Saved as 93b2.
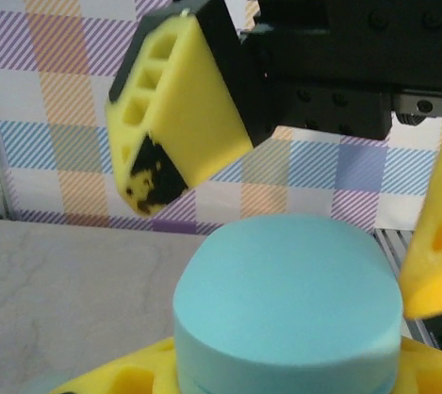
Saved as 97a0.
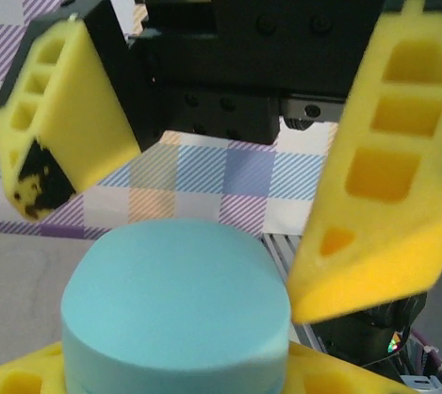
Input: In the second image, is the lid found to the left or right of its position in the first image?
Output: Left
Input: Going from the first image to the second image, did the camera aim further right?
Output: Yes
